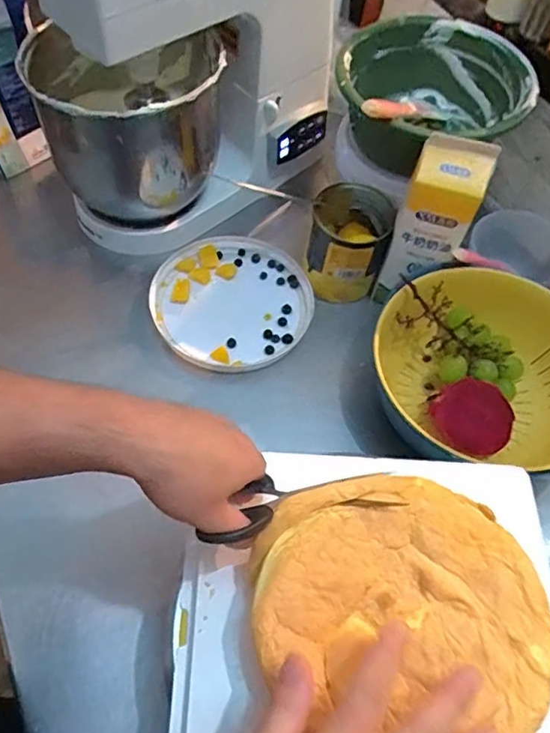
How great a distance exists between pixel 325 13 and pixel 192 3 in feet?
0.646

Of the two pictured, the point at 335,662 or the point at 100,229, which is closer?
the point at 335,662

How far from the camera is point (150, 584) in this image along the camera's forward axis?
0.553m

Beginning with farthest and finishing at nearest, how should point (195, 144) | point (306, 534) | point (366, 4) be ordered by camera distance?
1. point (366, 4)
2. point (195, 144)
3. point (306, 534)

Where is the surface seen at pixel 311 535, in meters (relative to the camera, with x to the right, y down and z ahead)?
(0.023, 0.112, 0.379)

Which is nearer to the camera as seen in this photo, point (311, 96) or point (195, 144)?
point (195, 144)

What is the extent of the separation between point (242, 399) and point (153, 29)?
1.403ft

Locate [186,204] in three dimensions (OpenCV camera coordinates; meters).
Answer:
(-0.117, -0.212, 0.757)

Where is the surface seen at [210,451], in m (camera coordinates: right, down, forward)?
(-0.041, 0.054, 0.358)

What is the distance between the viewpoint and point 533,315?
68.3 centimetres

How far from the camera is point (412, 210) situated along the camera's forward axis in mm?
645

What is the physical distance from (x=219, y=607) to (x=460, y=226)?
46.6 cm

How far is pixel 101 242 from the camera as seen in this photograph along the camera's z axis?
30.37 inches

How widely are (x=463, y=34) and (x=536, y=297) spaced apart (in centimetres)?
36.4

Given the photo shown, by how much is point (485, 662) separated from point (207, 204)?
628 mm

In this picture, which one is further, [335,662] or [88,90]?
[88,90]

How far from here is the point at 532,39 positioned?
74.0 centimetres

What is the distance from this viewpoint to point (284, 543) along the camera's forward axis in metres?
0.378

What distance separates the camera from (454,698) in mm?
302

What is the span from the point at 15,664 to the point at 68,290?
1.507 feet

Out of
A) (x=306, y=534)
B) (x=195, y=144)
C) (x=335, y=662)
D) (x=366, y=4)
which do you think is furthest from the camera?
(x=366, y=4)

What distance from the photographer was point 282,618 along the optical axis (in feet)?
1.152

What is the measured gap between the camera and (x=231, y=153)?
0.767 meters
